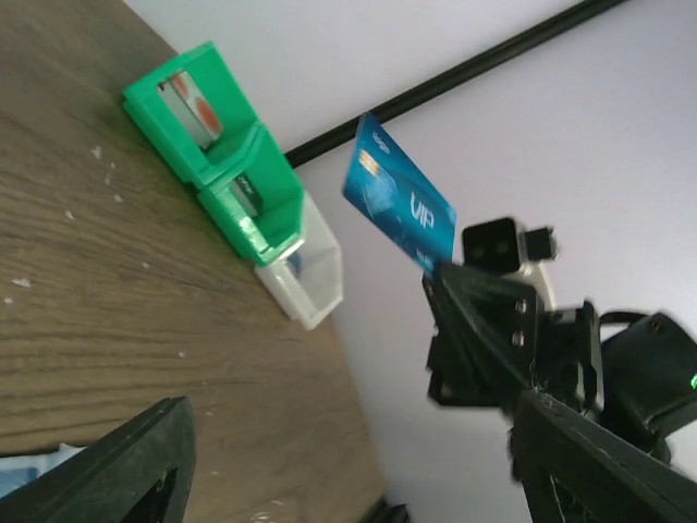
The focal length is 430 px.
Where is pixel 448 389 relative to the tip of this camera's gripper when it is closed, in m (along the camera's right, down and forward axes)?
(0.059, 0.043, 0.170)

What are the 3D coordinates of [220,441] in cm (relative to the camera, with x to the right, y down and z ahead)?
(-11.7, 15.6, 37.5)

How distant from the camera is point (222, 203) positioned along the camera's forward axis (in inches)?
19.17

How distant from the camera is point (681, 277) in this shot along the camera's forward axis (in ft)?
2.21

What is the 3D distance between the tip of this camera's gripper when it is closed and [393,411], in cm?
72.2

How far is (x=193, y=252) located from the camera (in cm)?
45.8

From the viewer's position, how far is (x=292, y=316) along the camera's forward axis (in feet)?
2.01

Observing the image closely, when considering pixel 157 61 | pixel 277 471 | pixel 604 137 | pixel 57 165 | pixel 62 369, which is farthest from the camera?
pixel 604 137

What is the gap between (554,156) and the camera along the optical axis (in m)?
0.79

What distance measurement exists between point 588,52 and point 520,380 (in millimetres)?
834

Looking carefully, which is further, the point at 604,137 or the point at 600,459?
the point at 604,137

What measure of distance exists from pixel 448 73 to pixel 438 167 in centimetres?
19.8

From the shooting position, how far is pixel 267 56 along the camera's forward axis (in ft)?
2.28

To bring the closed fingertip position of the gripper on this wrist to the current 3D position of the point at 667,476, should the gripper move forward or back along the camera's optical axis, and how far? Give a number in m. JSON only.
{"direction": "back", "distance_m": 0.038}

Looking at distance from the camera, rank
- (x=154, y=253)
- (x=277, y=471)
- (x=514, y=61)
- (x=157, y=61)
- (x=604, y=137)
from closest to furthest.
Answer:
(x=154, y=253) < (x=277, y=471) < (x=157, y=61) < (x=604, y=137) < (x=514, y=61)

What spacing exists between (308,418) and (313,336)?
0.15 m

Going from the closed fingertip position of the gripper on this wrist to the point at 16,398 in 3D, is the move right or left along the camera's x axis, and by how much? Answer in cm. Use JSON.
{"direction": "left", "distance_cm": 18.8}

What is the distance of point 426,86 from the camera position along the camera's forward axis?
2.891 ft

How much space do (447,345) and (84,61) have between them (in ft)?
1.43

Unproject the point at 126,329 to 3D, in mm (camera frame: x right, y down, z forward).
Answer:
(-175, 50, 329)

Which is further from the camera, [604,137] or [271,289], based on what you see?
[604,137]

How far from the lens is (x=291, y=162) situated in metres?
0.95

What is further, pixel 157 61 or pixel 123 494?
pixel 157 61

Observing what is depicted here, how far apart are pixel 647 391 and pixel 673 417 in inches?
1.10

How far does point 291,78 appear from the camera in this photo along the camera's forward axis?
2.493 feet

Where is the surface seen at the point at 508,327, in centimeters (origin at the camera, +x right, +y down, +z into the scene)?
(8.8, 3.5, 24.0)

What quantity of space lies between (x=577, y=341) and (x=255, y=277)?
1.377ft
